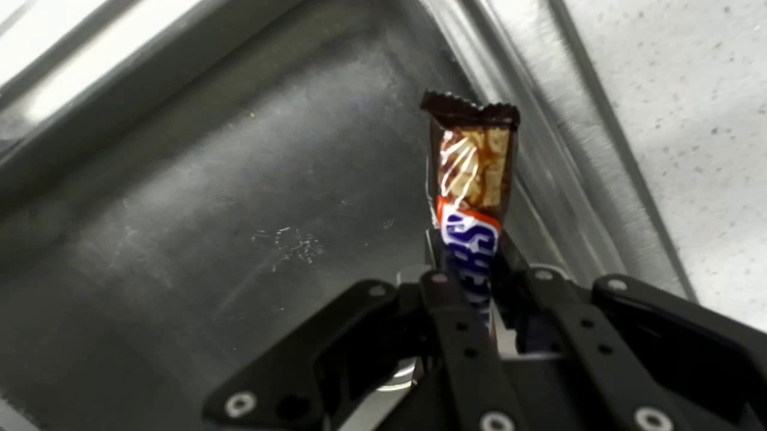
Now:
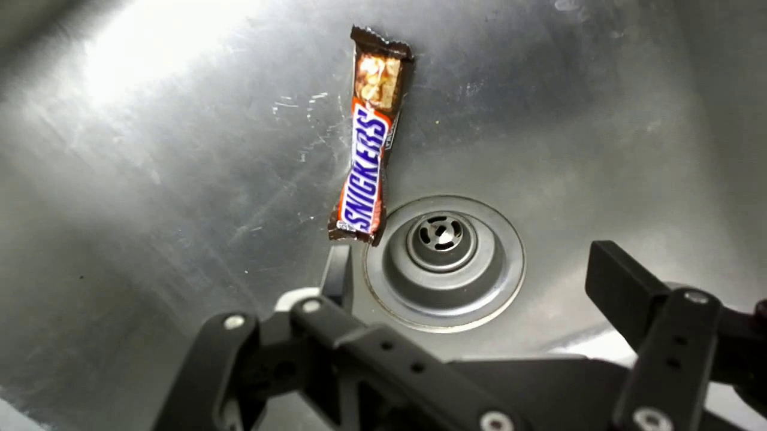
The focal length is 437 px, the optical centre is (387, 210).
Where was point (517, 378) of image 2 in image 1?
on the gripper
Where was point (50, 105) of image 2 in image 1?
[96, 240]
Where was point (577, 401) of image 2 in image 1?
on the gripper
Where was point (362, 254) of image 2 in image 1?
hidden
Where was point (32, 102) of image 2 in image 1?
[84, 238]
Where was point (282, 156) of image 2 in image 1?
[259, 268]
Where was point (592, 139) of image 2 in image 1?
hidden
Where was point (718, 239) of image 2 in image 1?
hidden
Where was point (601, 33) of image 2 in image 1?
hidden
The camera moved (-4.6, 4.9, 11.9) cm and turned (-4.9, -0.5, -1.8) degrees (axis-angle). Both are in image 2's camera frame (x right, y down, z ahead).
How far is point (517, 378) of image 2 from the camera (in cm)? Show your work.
Same point in image 1: it moves with the camera, so can't triangulate
Estimated depth ≈ 8.8 cm
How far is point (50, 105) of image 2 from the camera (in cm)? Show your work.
Same point in image 1: (96, 240)
Lens distortion: small
With the camera's turn undone = (96, 240) rotated by (4.9, 0.5, 1.8) degrees = (102, 193)
Parallax in y = 193 - 105 = 88 px
Pixels from centre = 193 - 210 = -17 px
Depth = (focal length × move down - pixels from centre × move ahead) / parallax = (437 × 4.9 - (-17) × 11.9) / 88 = (2141.3 - (-202.3)) / 88 = 2343.6 / 88 = 26.6 cm
